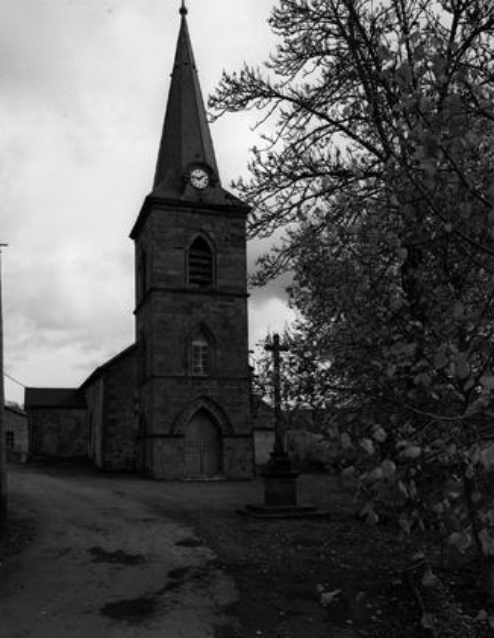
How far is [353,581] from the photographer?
10307 mm

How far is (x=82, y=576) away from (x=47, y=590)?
0.91 meters

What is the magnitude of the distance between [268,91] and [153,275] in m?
19.3

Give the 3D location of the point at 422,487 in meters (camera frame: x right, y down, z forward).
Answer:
(1.55, 1.49, 6.15)

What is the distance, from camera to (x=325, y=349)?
26.3 feet

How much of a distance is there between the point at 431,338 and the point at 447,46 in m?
2.54

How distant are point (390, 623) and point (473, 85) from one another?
6.64 m

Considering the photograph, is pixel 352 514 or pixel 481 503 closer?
pixel 481 503

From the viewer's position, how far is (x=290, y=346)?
976cm

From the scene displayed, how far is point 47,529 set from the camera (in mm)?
14353

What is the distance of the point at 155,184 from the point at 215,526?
21097 millimetres

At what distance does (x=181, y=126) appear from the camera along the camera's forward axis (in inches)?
1278

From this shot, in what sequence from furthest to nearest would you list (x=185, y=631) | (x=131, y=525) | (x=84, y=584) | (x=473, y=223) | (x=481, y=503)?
(x=131, y=525)
(x=84, y=584)
(x=185, y=631)
(x=481, y=503)
(x=473, y=223)

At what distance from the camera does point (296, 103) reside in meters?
11.1

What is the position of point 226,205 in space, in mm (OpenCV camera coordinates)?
(-940, -5121, 31050)

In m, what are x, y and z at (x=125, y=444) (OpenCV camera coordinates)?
(-6.11, 6.30, 33.89)

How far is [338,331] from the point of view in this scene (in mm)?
7915

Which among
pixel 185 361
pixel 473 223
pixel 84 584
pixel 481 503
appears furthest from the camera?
pixel 185 361

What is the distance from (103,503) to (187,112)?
67.4 ft

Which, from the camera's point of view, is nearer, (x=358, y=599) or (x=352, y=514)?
(x=358, y=599)

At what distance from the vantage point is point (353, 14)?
9.79 meters

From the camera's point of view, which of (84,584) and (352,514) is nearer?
(84,584)

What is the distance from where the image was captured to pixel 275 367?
1065 centimetres
